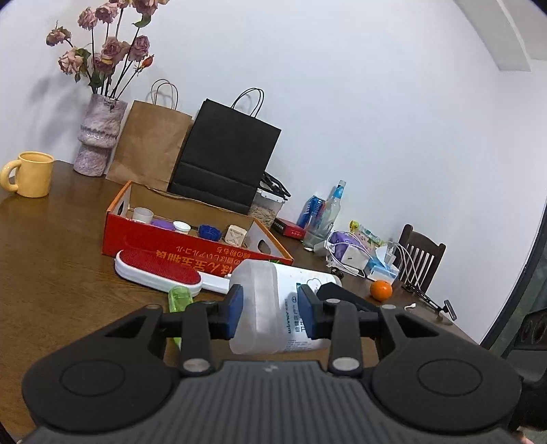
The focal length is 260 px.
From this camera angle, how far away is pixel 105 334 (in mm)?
68

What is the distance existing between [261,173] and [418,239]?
89.5 centimetres

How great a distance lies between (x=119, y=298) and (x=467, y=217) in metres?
1.790

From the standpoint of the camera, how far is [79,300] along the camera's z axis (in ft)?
0.750

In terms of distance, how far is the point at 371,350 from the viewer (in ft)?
1.270

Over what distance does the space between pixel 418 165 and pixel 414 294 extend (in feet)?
2.125

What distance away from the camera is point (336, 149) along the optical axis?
94.1 cm

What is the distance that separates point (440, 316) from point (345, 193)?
62.5cm

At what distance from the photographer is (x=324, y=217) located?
974 mm

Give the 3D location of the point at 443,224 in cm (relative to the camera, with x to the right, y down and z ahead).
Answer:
(107.2, -2.6, 133.7)

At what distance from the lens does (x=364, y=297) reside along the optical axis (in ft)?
2.092

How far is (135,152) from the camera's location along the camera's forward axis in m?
0.672

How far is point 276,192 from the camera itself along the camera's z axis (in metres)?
0.828

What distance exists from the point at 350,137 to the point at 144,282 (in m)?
0.909

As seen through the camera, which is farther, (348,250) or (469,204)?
(469,204)

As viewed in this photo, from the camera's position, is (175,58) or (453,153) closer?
(175,58)

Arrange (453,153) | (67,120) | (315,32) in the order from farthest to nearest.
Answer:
1. (453,153)
2. (315,32)
3. (67,120)

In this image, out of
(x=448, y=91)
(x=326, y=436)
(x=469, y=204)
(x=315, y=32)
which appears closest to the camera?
(x=326, y=436)

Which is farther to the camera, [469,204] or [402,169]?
[469,204]

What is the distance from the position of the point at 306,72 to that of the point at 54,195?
34.27 inches

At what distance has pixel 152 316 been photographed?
8.5cm

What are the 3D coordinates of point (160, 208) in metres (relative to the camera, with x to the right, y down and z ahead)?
(-0.261, -0.047, 0.554)

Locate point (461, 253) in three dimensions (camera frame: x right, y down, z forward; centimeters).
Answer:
(120.3, 15.8, 129.5)
